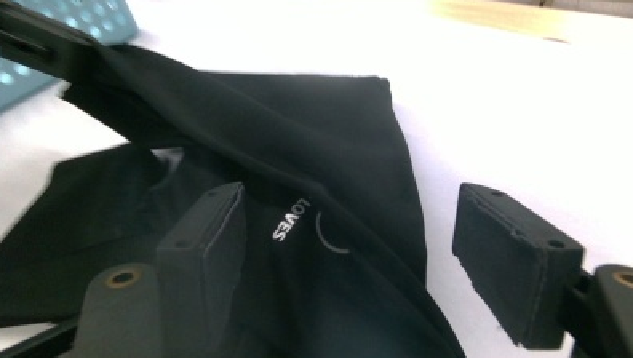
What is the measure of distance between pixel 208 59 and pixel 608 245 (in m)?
0.33

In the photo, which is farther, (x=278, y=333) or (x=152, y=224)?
(x=152, y=224)

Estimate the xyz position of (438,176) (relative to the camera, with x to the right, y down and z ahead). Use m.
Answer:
(0.073, -0.001, 0.207)

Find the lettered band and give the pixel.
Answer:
(293, 219)

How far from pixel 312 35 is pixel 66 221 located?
253 millimetres

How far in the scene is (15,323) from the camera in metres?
0.18

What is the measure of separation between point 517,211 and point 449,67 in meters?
0.23

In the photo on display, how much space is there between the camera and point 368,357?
0.393 ft

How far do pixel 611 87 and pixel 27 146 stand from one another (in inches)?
17.20

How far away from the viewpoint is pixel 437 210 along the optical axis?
0.19m

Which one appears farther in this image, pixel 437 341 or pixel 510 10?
pixel 510 10

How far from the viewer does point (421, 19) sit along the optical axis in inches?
12.92

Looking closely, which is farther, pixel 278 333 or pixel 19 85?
pixel 19 85

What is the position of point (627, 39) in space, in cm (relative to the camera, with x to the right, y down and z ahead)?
(27.3, -12.3, 30.3)

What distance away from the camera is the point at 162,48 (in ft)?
1.17

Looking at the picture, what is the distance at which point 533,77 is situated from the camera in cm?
25.4

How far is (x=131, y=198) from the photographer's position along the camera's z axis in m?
0.21

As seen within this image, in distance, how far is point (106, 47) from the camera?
0.19 m
